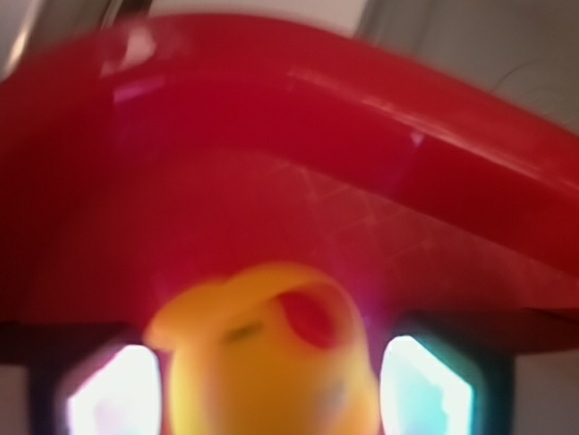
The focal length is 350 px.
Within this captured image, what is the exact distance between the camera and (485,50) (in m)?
0.077

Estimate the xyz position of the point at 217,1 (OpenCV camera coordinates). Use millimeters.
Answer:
(-15, -46, 73)

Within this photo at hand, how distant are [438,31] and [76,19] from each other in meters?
0.077

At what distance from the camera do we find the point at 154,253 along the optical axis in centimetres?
6.7

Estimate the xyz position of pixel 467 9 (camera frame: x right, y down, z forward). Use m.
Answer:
(0.039, -0.045, 0.076)

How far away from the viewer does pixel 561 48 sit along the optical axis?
0.256 feet

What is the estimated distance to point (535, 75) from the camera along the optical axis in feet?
0.254

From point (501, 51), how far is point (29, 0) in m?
0.102

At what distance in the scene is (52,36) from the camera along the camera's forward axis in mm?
66

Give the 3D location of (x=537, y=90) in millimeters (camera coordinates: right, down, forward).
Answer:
(55, -28, 77)

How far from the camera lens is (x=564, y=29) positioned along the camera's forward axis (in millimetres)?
78

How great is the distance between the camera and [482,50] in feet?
0.252

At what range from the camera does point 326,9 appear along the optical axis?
0.074 m

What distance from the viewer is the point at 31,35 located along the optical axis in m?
0.065
